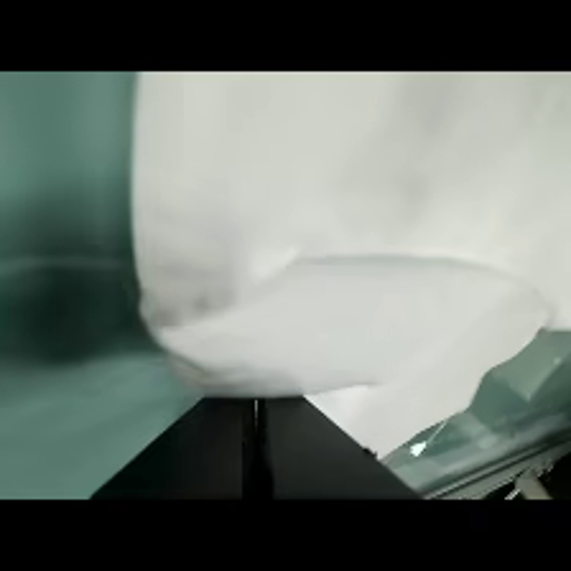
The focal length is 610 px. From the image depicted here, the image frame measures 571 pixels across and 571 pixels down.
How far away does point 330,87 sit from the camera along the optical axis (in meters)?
0.124

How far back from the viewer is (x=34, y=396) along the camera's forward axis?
0.140 metres

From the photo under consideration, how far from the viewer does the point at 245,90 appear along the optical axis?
114 millimetres

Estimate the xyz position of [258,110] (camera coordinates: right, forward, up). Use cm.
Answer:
(-0.1, 11.9, 3.6)

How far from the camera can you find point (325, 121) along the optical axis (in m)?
0.130

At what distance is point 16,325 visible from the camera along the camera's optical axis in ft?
0.403

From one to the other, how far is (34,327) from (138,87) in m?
0.054

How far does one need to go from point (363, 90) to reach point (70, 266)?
0.232ft

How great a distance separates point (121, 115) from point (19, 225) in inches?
1.04

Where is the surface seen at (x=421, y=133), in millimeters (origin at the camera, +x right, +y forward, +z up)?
(38, 151, 40)

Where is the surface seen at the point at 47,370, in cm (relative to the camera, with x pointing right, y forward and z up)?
(-4.9, 13.7, -1.7)

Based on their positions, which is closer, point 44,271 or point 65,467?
point 44,271

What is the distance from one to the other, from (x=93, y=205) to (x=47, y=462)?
0.081 m

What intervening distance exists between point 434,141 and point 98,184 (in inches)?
3.46

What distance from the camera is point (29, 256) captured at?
0.113 meters

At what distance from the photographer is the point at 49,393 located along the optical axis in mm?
142

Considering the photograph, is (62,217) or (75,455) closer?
(62,217)

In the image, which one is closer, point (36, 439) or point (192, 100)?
point (192, 100)

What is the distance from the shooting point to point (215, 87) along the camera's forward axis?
0.362 feet

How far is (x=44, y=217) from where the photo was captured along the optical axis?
0.110m
